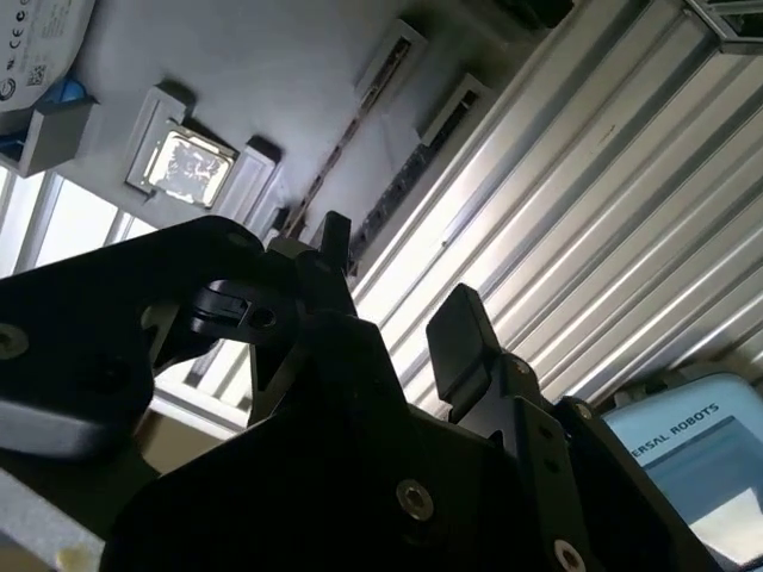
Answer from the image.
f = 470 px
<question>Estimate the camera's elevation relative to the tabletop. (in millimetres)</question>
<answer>242 mm</answer>
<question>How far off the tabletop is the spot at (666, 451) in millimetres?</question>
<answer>37 mm</answer>
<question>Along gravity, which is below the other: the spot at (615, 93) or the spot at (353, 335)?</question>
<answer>the spot at (615, 93)</answer>
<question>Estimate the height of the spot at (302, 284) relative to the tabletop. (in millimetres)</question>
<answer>150 mm</answer>
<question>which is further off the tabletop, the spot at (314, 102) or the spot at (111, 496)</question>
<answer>the spot at (111, 496)</answer>
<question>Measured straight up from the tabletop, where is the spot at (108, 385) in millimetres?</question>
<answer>193 mm</answer>
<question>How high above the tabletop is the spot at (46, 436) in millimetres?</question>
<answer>200 mm</answer>
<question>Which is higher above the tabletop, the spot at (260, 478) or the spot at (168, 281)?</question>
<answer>the spot at (260, 478)</answer>
